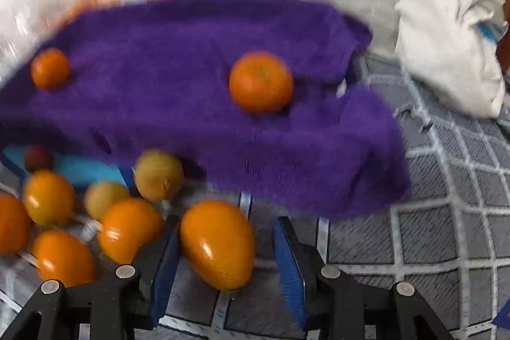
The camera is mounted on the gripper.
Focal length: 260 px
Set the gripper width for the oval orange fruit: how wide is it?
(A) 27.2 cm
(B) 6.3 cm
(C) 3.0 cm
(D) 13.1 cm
C

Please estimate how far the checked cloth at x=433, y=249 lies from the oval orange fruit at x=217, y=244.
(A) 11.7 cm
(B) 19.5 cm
A

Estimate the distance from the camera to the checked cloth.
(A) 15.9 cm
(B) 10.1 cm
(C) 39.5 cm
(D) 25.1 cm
B

